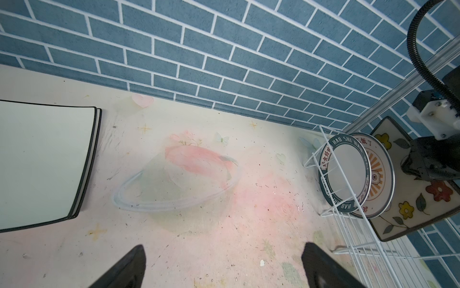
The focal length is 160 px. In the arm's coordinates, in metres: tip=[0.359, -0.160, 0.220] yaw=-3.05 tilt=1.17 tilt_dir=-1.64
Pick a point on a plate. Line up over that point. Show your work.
Plate: at (376, 204)
Going straight down, the gripper lands at: (172, 280)
Offset right in the picture ≈ 0.397 m
Offset up in the picture ≈ 0.125 m
Picture right, in the arm's axes = (cos(yaw), sin(yaw)) = (cos(-3.05), sin(-3.05)) = (-0.996, -0.091)
Picture up, in the arm's axes = (-sin(yaw), cos(yaw)) = (0.091, -0.996)
Move = offset right * picture right + offset up * picture up = 0.397 * (-0.996, -0.091) + 0.125 * (0.091, -0.996) = (-0.384, -0.161) m
Target = tip + move = (0.359, -0.160) + (-0.384, -0.161) = (-0.025, -0.321) m
Length of the move = sqrt((-0.384)^2 + (-0.161)^2) = 0.416 m
Already lined up (within 0.02 m)? 0.416 >= 0.02, so no
